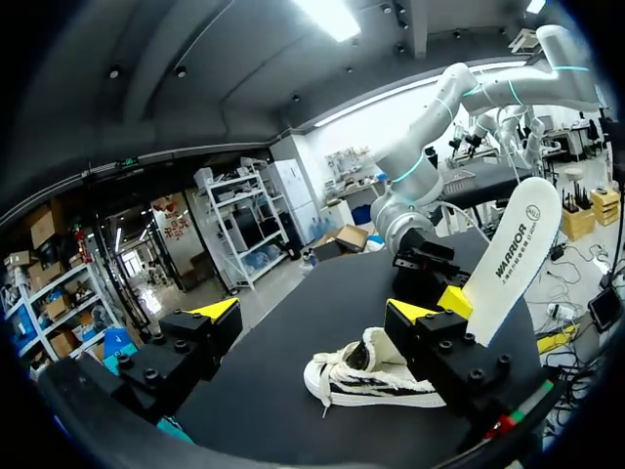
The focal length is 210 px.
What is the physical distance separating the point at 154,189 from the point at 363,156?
4392mm

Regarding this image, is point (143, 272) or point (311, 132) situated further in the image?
point (311, 132)

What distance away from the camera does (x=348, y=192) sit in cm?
454.9

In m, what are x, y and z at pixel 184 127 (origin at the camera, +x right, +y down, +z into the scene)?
(-2.087, -1.627, 2.533)

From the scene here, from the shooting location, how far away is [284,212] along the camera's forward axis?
4087 millimetres

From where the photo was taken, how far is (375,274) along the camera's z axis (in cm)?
60.8

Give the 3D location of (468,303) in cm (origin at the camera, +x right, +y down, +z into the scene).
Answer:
(15.0, 7.3, 15.1)

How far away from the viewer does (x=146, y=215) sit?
8.288 ft

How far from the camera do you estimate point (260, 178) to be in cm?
366.3

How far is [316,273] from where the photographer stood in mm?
809

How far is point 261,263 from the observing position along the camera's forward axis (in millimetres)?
3304

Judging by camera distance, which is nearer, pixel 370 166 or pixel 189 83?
pixel 189 83

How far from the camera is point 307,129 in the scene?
4.755 metres

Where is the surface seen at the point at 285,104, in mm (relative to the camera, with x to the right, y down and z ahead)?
(-666, -2899, 4135)

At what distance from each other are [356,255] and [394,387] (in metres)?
0.657

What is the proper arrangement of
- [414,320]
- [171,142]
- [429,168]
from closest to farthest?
[414,320], [429,168], [171,142]

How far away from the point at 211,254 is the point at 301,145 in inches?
128.13

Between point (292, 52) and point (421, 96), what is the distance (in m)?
2.950

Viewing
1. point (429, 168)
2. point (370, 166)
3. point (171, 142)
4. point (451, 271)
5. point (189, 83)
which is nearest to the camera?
point (451, 271)

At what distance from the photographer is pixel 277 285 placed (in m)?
2.879

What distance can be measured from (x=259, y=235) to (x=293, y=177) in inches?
65.77

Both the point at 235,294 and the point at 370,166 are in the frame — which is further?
the point at 370,166

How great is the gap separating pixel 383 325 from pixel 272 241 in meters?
3.447
